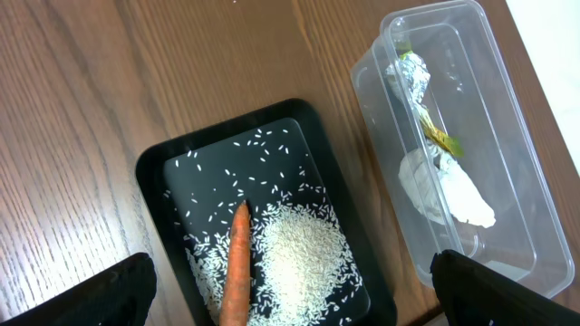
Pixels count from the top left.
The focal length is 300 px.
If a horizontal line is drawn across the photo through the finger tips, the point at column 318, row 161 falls above it.
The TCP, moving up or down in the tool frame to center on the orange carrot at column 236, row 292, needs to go 17.2 centimeters down.
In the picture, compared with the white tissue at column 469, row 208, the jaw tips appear lower.
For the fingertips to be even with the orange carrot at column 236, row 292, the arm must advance 13.5 centimeters.
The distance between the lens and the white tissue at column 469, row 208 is 35.3 centimeters.
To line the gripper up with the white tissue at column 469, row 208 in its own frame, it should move 21.6 centimeters right and 13.2 centimeters down.
